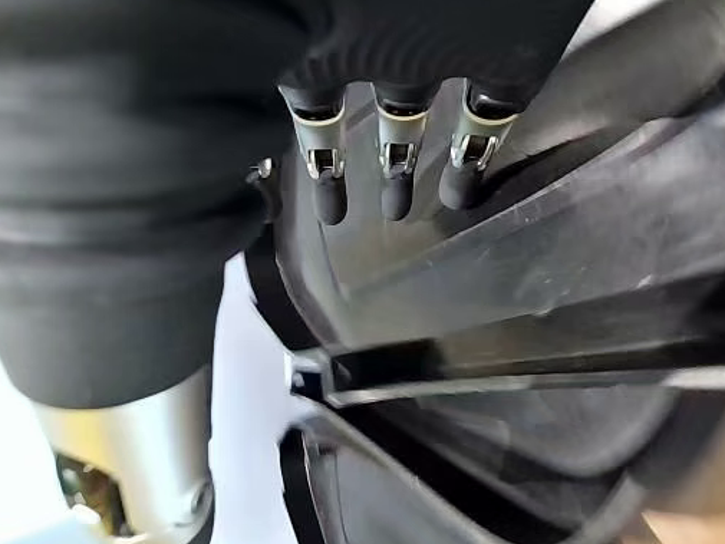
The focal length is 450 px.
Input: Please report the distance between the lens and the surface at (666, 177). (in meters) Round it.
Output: 0.10 m
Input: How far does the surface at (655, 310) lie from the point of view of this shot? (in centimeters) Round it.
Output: 10 cm
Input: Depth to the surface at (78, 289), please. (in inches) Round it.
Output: 2 in
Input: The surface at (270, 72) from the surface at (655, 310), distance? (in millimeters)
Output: 91 mm
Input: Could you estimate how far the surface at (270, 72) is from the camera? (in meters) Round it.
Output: 0.06 m
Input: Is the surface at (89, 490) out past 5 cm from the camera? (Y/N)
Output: Y
